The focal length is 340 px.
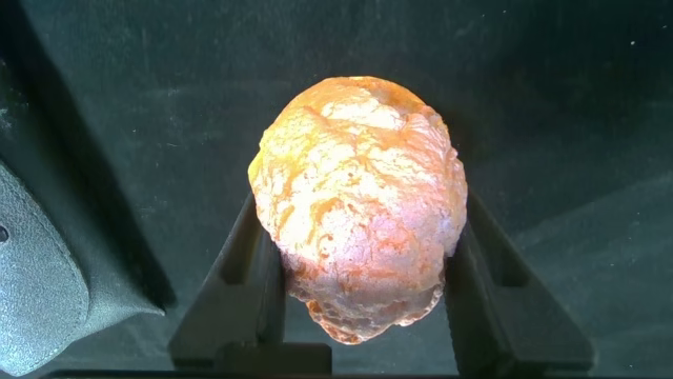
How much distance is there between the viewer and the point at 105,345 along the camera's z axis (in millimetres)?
204

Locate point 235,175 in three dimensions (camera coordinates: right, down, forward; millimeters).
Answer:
(-35, -6, 122)

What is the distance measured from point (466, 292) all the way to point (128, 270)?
0.470 feet

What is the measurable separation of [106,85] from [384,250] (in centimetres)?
9.7

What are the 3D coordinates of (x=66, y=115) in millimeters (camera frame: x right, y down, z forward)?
(-88, -26, 111)

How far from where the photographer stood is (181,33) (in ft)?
0.308

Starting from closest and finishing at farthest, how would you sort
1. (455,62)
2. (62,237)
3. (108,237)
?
(455,62)
(62,237)
(108,237)

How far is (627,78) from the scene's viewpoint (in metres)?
0.095

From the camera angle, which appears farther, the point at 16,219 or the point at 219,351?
the point at 16,219

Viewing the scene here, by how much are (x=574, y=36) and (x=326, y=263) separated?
0.089m

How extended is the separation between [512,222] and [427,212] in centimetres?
5.8

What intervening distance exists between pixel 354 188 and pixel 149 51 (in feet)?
0.234

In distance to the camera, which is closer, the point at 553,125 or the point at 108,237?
the point at 553,125

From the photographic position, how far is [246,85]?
0.335 ft

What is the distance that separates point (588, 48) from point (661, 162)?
5.0 centimetres

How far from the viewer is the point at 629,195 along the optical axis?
0.383 feet

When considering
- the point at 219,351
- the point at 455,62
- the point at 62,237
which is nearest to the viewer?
the point at 219,351

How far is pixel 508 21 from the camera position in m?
0.088

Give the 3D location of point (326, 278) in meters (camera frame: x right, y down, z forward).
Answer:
(-0.002, 0.022, 0.090)

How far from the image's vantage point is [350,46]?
0.093 metres

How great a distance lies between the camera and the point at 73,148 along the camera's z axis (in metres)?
0.120

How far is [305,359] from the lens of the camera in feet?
0.226

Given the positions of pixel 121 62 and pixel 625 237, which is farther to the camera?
pixel 625 237
